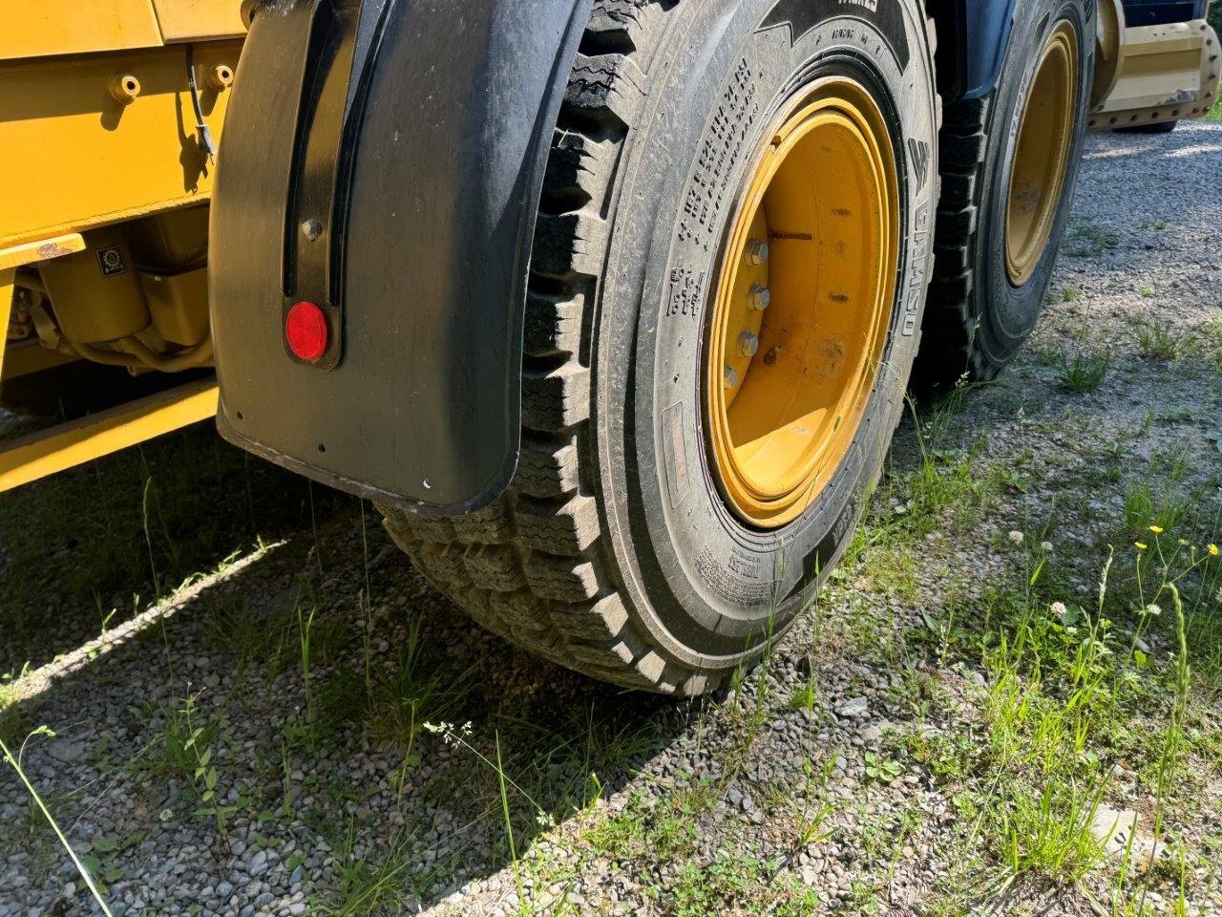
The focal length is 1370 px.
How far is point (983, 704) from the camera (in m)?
1.977
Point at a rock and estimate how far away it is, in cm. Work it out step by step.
Position in the image: (1121, 834)
Endpoints: (1095, 815), (1159, 860)
Apparent size = sqrt((1159 - 1095)^2 + (860 - 815)^2) = 78 px
Real size ≈ 10.1 cm
Distance from the camera = focal length * real size / apparent size = 1370 * 10.1 / 78 = 177.4 cm
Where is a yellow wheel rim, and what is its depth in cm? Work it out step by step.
Position in the image: (803, 302)
Endpoints: (759, 526), (843, 82)
Apparent size = sqrt((843 - 759)^2 + (526 - 82)^2) = 452 px
Real size ≈ 67.5 cm
Distance from the camera = focal length * real size / apparent size = 1370 * 67.5 / 452 = 204.6 cm
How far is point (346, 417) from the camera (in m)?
1.546
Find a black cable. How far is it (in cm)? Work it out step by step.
Position in the image: (199, 108)
Endpoints: (187, 46), (209, 159)
Apparent size = sqrt((209 - 187)^2 + (159 - 46)^2) = 115 px
Real size ≈ 15.3 cm
Distance from the camera = focal length * real size / apparent size = 1370 * 15.3 / 115 = 182.3 cm
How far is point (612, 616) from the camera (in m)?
1.652
